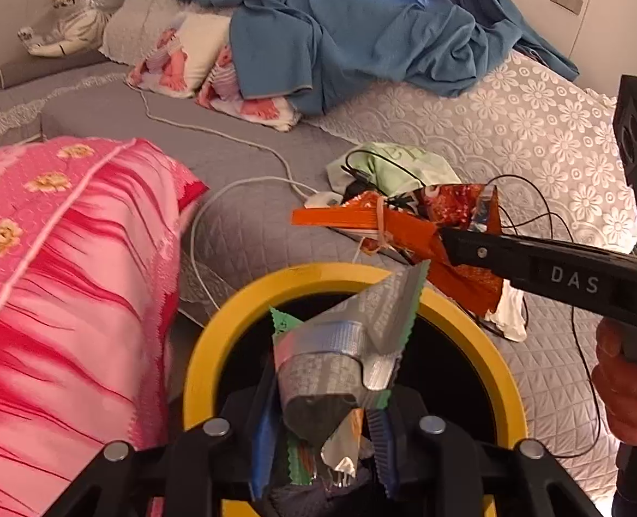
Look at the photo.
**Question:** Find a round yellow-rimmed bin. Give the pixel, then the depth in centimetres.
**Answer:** (212, 346), 21.6 cm

